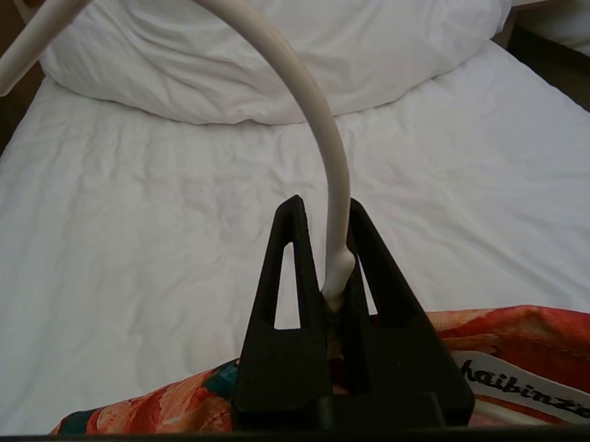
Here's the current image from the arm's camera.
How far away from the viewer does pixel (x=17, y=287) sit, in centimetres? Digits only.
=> 58.0
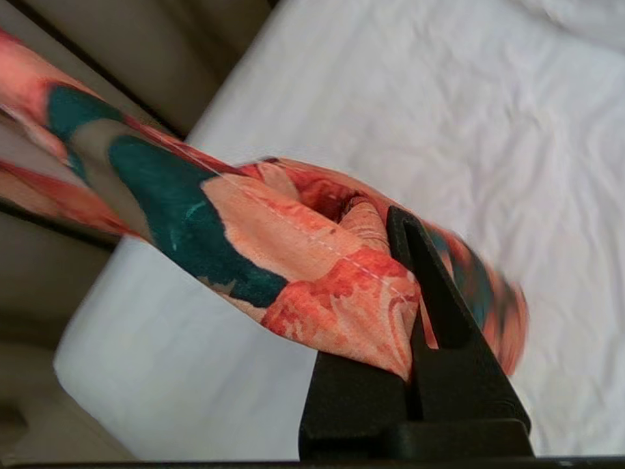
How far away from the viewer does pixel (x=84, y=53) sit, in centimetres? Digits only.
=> 125.7
